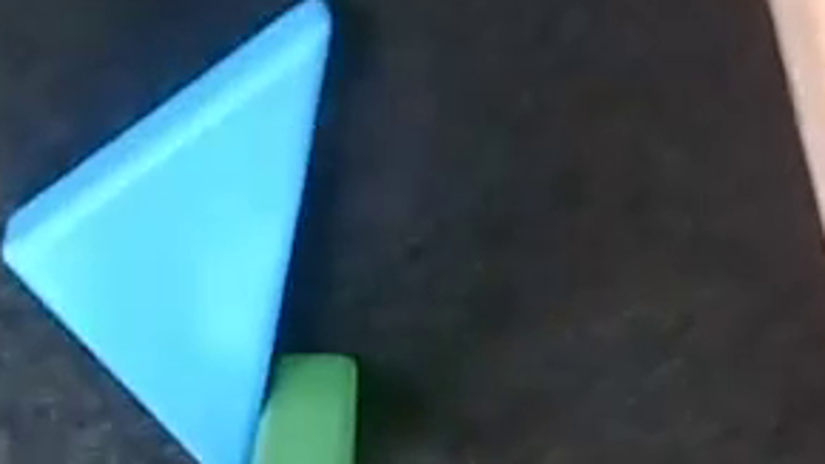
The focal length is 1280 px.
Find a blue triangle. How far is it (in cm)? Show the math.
Position in the image: (157, 249)
Opposite edges: (33, 202), (291, 250)
Apparent size = sqrt((291 - 33)**2 + (250 - 202)**2) = 262 px
Actual size ~ 2.5 cm
Depth = focal length * actual size / apparent size = 1280 * 2.5 / 262 = 12.2 cm
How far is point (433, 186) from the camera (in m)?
0.12
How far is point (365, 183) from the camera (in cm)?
12.4
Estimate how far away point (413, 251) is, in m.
0.13
